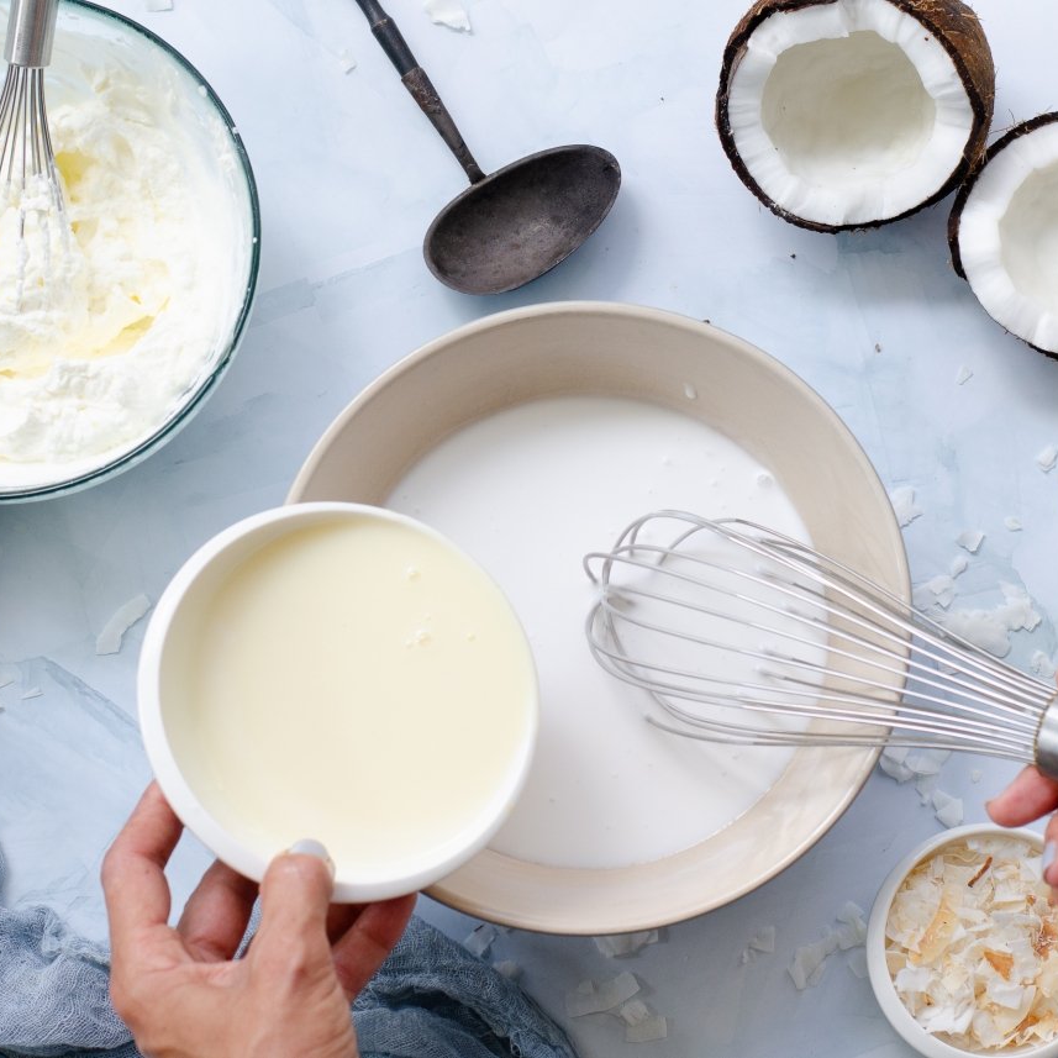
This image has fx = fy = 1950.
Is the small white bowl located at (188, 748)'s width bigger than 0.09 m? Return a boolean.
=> True
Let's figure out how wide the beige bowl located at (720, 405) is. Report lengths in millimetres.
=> The beige bowl located at (720, 405): about 259 mm.
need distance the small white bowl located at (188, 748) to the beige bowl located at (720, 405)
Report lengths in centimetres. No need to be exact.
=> Just about 27 cm.
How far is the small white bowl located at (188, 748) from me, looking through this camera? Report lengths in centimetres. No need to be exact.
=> It's 73 cm away.
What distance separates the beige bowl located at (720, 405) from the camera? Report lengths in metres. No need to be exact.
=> Maybe 0.84 m.
